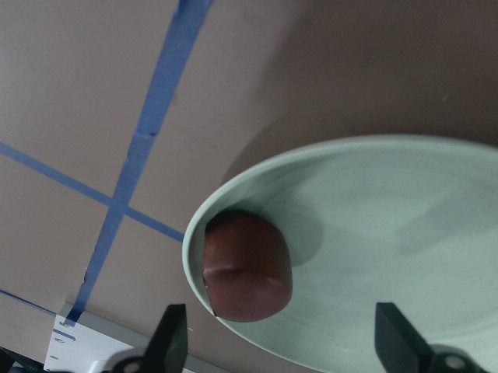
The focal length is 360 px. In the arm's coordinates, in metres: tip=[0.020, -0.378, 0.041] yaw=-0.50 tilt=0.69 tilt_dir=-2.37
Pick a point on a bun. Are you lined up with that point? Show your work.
Bun: pixel (247, 267)
Spot straight below the gripper: (282, 296)
Error right in the image ~ -0.016 m
Error up in the image ~ 0.021 m
Image right, in the arm's axes = (cos(yaw), sin(yaw)) = (cos(-0.50), sin(-0.50)) = (0.878, -0.479)
Image up, in the arm's axes = (-sin(yaw), cos(yaw)) = (0.479, 0.878)
Move = error right * image right + error up * image up = -0.016 * (0.878, -0.479) + 0.021 * (0.479, 0.878) = (-0.004, 0.026) m
Goal = tip + move = (0.020, -0.378) + (-0.004, 0.026) = (0.016, -0.352) m
Length of the move = sqrt((-0.004)**2 + 0.026**2) = 0.026 m
Lined up (within 0.02 m)? 0.026 >= 0.02, so no
